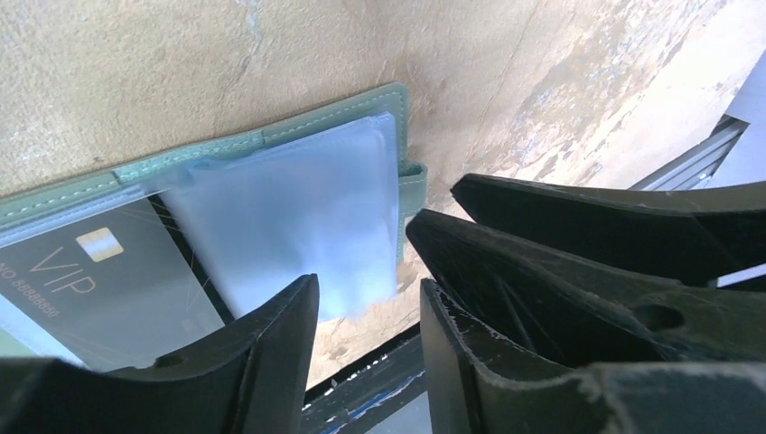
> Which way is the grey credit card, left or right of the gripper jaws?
left
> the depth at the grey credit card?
roughly 5.0 in
